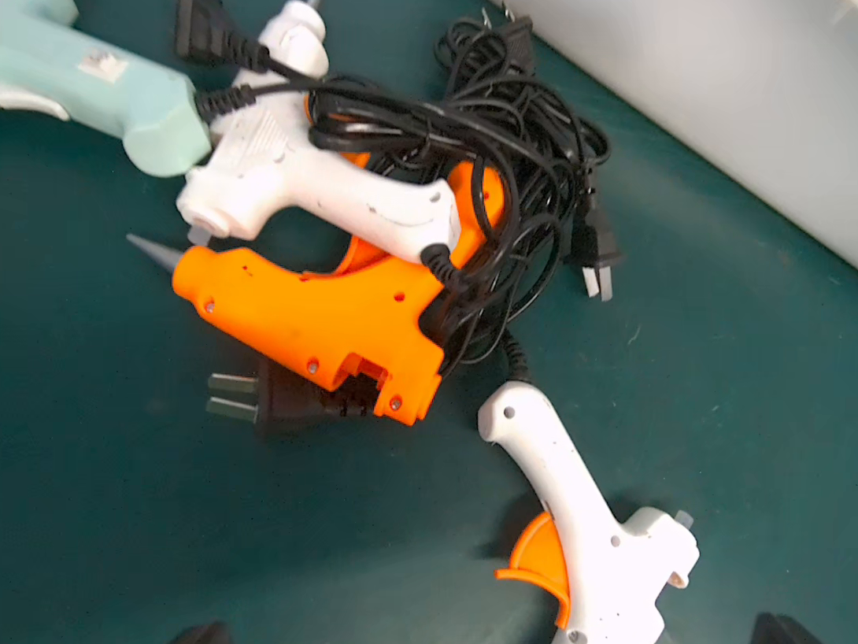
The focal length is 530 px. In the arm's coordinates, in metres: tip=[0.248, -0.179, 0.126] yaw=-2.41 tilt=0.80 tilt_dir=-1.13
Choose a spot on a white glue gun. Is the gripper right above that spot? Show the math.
White glue gun: at (603, 563)
Spot straight below the gripper: (411, 560)
Offset right in the image: about 0.068 m
Offset up in the image: about -0.002 m
Image right, in the arm's axes = (cos(yaw), sin(yaw)) = (cos(-2.41), sin(-2.41)) = (-0.744, -0.668)
Image up, in the arm's axes = (-sin(yaw), cos(yaw)) = (0.668, -0.744)
Move = offset right * image right + offset up * image up = 0.068 * (-0.744, -0.668) + (-0.002) * (0.668, -0.744) = (-0.052, -0.044) m
New position = tip + move = (0.248, -0.179) + (-0.052, -0.044) = (0.196, -0.223) m
Length of the move = sqrt((-0.052)^2 + (-0.044)^2) = 0.068 m
Lined up (within 0.02 m)? 0.068 >= 0.02, so no
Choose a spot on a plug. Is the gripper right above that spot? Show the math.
Plug: at (593, 255)
Spot straight below the gripper: (411, 560)
Offset right in the image: about 0.068 m
Offset up in the image: about 0.112 m
Image right, in the arm's axes = (cos(yaw), sin(yaw)) = (cos(-2.41), sin(-2.41)) = (-0.744, -0.668)
Image up, in the arm's axes = (-sin(yaw), cos(yaw)) = (0.668, -0.744)
Move = offset right * image right + offset up * image up = 0.068 * (-0.744, -0.668) + 0.112 * (0.668, -0.744) = (0.024, -0.129) m
New position = tip + move = (0.248, -0.179) + (0.024, -0.129) = (0.272, -0.308) m
Length of the move = sqrt(0.024^2 + (-0.129)^2) = 0.131 m
Lined up (within 0.02 m)? 0.131 >= 0.02, so no
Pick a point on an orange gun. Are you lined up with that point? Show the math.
Orange gun: at (335, 323)
Spot straight below the gripper: (411, 560)
Offset right in the image: about -0.034 m
Offset up in the image: about 0.075 m
Image right, in the arm's axes = (cos(yaw), sin(yaw)) = (cos(-2.41), sin(-2.41)) = (-0.744, -0.668)
Image up, in the arm's axes = (-sin(yaw), cos(yaw)) = (0.668, -0.744)
Move = offset right * image right + offset up * image up = -0.034 * (-0.744, -0.668) + 0.075 * (0.668, -0.744) = (0.075, -0.033) m
New position = tip + move = (0.248, -0.179) + (0.075, -0.033) = (0.323, -0.212) m
Length of the move = sqrt(0.075^2 + (-0.033)^2) = 0.082 m
Lined up (within 0.02 m)? 0.082 >= 0.02, so no
